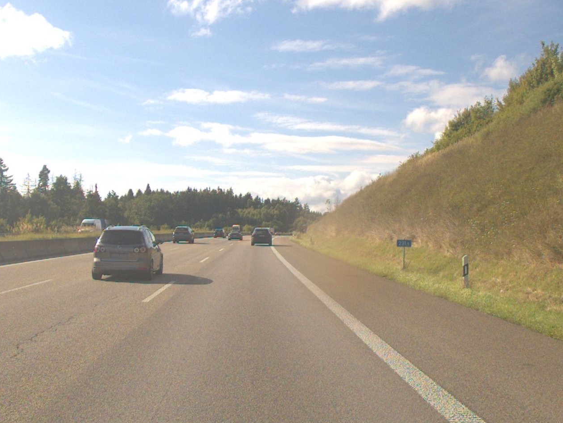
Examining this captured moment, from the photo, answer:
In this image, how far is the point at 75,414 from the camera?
5.87 m

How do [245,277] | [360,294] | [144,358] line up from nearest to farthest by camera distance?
[144,358]
[360,294]
[245,277]

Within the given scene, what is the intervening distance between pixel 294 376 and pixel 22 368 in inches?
117

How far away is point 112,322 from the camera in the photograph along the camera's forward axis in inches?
457

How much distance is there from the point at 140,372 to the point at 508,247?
1867cm

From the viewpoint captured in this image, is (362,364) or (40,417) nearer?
(40,417)

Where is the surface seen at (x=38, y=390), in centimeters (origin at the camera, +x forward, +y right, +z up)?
(672, -230, -162)

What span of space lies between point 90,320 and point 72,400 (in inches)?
224

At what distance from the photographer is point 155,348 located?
9.27m

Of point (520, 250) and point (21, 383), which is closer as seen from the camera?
point (21, 383)

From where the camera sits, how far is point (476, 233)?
28.9m

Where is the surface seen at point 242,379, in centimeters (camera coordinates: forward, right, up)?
(736, -40, -165)

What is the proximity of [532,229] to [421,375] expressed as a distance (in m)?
16.0

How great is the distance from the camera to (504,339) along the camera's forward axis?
10.4 meters

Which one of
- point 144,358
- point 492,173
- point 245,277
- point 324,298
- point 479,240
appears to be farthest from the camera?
point 492,173

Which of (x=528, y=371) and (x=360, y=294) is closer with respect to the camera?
(x=528, y=371)

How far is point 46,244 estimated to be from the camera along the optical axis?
37.1 metres

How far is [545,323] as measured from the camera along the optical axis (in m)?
11.7

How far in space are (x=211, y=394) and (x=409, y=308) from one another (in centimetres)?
857

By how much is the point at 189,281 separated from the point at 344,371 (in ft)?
43.0

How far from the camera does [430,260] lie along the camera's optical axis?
31.5m

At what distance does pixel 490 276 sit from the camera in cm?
2319

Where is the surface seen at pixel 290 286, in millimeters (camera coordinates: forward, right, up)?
(19279, 226, -1914)
